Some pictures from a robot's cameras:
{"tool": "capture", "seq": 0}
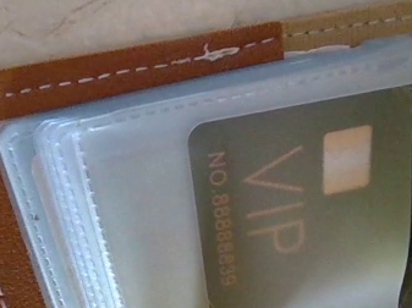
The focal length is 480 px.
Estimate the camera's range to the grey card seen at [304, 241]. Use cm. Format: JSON {"estimate_cm": 8.6}
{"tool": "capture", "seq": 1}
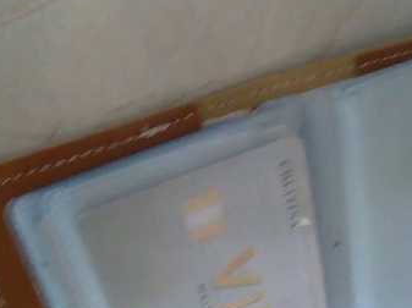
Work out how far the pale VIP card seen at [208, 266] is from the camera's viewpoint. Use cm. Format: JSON {"estimate_cm": 11.0}
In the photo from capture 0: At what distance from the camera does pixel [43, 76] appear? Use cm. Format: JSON {"estimate_cm": 7.2}
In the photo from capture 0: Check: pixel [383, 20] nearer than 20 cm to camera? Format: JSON {"estimate": true}
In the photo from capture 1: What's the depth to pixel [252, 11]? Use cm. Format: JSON {"estimate_cm": 11.5}
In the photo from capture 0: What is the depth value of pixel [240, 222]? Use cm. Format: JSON {"estimate_cm": 8.1}
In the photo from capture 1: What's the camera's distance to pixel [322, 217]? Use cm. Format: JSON {"estimate_cm": 12.5}
